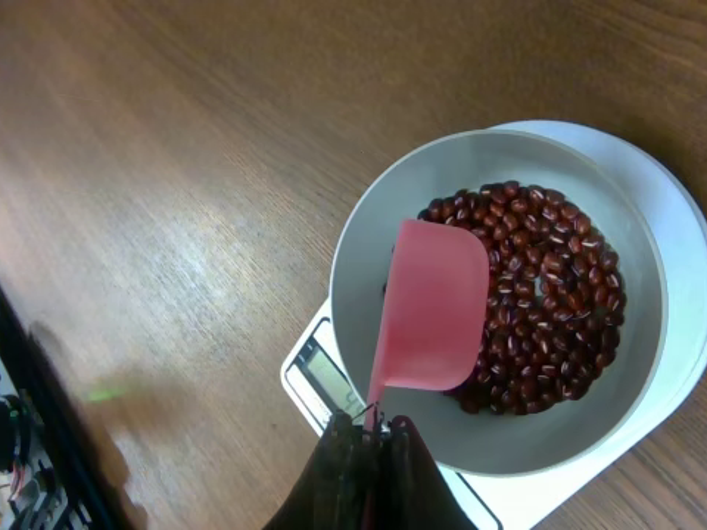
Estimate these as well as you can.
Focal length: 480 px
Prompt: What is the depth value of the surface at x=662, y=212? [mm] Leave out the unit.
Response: 172

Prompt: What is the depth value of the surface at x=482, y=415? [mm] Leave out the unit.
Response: 196

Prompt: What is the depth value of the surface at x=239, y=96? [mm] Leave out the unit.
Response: 356

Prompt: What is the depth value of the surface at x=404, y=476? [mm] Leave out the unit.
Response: 67

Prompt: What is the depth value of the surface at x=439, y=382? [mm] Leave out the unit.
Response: 121

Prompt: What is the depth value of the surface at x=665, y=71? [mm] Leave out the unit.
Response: 210

